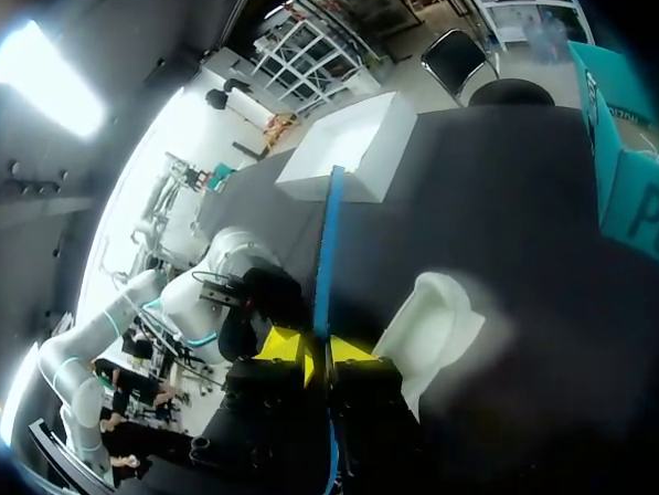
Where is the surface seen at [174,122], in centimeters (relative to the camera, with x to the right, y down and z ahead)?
(-301.2, -251.2, 337.2)

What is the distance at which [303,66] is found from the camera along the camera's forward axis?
3242 mm

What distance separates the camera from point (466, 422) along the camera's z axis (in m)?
0.192

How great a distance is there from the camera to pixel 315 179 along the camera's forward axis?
54.5 cm

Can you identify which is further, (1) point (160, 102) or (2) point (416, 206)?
(1) point (160, 102)

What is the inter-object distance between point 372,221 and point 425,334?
0.284 m

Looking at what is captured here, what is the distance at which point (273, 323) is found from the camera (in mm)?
186

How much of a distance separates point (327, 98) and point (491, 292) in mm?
4307

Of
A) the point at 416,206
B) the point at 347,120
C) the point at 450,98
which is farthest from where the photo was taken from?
the point at 450,98

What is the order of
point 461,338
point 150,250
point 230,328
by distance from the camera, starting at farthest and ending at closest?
point 150,250 → point 461,338 → point 230,328

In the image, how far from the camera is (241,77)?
11.946 ft

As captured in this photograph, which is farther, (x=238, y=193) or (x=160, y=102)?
(x=160, y=102)

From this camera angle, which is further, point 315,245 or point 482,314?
point 315,245

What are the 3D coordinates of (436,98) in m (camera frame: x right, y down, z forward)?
(1.020, -1.389, 1.695)

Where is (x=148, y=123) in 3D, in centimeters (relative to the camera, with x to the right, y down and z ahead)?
(-349.4, -247.3, 304.0)

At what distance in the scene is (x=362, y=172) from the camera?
0.441 m

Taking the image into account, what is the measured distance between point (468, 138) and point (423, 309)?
1.206ft

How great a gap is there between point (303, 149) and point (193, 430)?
358.9 cm

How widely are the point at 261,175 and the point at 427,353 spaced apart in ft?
4.322

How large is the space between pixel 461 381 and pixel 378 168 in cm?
41.5

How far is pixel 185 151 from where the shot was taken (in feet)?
12.150

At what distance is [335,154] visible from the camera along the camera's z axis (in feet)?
2.355

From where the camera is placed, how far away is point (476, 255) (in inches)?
11.57
